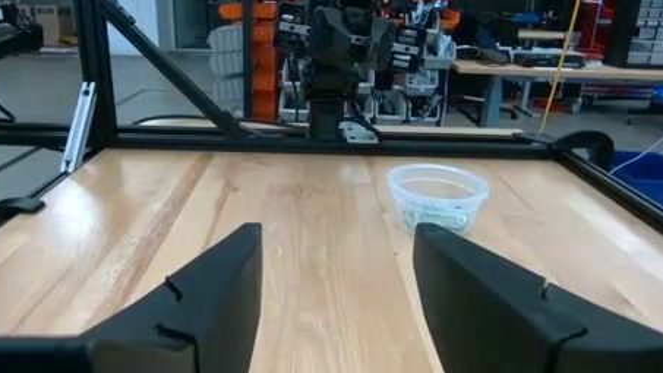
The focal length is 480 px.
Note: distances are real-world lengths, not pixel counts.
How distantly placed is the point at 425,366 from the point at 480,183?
0.798 ft

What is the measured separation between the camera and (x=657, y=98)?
4.674 m

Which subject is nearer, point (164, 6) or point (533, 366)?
point (533, 366)

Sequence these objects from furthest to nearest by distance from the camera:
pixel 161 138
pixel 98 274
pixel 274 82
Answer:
pixel 274 82 → pixel 161 138 → pixel 98 274

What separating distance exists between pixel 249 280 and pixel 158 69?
0.686 m

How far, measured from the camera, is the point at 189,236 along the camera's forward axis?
48.4 centimetres

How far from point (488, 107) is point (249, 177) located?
94.94 inches

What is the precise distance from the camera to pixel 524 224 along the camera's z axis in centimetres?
55.6

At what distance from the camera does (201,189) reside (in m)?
0.592

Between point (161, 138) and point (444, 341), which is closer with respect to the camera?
point (444, 341)

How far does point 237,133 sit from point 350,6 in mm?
274

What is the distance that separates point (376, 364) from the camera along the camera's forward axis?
33.5cm

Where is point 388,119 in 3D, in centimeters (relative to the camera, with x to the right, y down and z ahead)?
(29.0, -35.5, 249.8)

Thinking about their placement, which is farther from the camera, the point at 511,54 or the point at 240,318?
the point at 511,54

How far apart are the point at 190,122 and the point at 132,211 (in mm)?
351

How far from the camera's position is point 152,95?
395.4 cm

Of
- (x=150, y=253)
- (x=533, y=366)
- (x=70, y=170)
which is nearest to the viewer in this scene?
(x=533, y=366)

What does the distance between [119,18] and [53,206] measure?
30.4 centimetres

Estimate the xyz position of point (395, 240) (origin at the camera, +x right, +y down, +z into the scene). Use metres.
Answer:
(0.065, 0.055, 0.501)

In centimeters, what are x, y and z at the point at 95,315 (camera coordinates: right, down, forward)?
(-18.3, 10.0, 35.8)

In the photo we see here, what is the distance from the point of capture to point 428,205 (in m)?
0.485

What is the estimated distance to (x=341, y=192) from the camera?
0.612 metres

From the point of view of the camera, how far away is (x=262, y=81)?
2.777 metres
